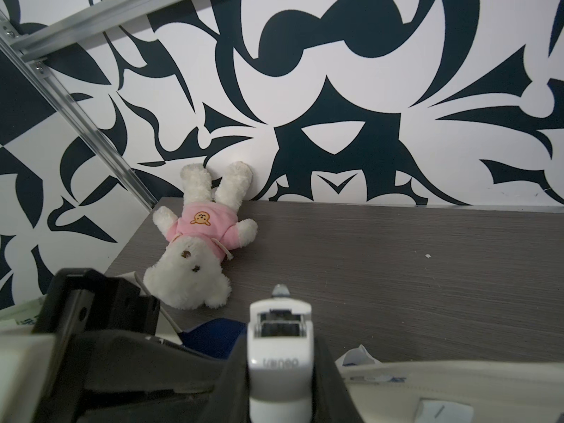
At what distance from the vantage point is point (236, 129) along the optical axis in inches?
19.74

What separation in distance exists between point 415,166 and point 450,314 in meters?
0.24

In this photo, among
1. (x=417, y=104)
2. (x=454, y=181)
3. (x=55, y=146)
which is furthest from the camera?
(x=55, y=146)

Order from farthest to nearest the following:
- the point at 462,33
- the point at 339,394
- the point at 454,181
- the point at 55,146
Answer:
the point at 55,146 > the point at 454,181 > the point at 462,33 > the point at 339,394

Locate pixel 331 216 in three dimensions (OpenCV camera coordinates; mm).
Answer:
(109, 11, 519)

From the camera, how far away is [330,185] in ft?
1.73

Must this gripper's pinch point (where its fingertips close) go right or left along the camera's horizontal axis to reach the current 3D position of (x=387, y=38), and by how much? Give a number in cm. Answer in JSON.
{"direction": "right", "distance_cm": 14.3}

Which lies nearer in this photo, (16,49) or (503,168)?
(503,168)

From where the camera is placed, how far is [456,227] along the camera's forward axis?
421 millimetres

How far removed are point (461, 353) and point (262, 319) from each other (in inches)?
14.28

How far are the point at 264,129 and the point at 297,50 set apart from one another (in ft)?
0.49

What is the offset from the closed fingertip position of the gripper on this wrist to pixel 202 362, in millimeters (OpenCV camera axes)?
(-40, 15, 17)

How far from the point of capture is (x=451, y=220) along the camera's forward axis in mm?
433

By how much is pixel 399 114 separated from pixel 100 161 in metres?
0.73

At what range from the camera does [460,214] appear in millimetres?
435

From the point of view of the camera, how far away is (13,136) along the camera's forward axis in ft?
1.64

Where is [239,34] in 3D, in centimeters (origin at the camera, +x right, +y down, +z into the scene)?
(-6.6, -25.9, 37.6)

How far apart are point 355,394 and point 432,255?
0.990 feet

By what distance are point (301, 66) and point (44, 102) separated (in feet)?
1.91

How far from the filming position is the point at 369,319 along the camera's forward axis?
1.200 feet

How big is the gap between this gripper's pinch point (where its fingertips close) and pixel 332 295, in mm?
333

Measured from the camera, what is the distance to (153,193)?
0.75m

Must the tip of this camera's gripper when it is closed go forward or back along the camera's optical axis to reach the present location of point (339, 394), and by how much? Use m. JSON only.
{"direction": "back", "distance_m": 0.029}

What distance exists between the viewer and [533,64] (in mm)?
296

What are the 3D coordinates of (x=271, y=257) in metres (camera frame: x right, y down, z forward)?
(-0.022, 0.089, 0.494)

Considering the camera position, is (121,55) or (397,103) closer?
(397,103)

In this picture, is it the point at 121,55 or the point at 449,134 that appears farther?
the point at 121,55
